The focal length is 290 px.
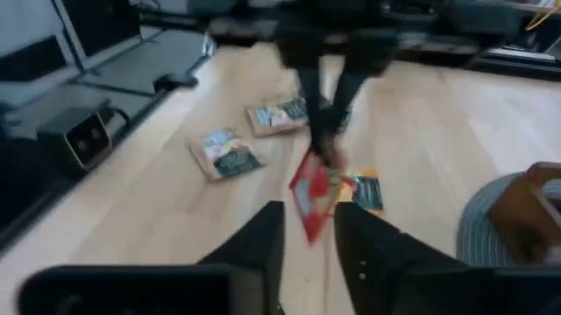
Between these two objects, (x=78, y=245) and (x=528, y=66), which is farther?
(x=528, y=66)

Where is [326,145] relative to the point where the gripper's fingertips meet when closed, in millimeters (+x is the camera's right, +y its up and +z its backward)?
(17, 26, -66)

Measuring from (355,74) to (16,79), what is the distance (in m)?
2.297

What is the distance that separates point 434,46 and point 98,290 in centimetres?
19.8

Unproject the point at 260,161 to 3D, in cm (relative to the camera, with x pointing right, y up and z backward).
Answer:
(-2.2, -0.3, -30.1)

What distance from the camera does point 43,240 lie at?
213 mm

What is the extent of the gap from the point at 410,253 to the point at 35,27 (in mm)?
2467

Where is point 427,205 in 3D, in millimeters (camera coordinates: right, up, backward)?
(139, -45, -270)

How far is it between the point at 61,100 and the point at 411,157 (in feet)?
7.113

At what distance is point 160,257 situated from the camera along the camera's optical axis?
0.209 m

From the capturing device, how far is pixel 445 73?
1.738 ft

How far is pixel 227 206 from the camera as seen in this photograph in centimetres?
25.1

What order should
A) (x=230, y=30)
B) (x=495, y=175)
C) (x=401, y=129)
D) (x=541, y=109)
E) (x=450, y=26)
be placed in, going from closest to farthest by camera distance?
(x=450, y=26) → (x=230, y=30) → (x=495, y=175) → (x=401, y=129) → (x=541, y=109)

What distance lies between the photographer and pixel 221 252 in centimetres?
6.5

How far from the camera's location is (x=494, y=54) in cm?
57.4

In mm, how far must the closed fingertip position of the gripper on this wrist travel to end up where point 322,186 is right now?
59

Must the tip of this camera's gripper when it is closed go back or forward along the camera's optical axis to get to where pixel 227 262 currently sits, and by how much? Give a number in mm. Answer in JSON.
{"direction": "back", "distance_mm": 49}

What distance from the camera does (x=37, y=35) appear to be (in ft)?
5.858

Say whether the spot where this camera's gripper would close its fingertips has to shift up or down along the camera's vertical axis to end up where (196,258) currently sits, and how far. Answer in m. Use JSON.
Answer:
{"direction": "down", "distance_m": 0.057}

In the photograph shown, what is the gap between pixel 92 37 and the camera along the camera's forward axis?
2.210 meters

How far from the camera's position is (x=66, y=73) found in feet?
6.617

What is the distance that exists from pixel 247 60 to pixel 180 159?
0.909 feet

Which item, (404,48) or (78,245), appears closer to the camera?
(404,48)

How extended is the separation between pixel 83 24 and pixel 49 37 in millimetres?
321

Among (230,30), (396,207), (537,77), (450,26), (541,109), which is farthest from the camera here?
(537,77)

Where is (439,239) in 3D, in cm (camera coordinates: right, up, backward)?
(13.4, -6.9, -24.0)

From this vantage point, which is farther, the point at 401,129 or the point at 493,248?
the point at 401,129
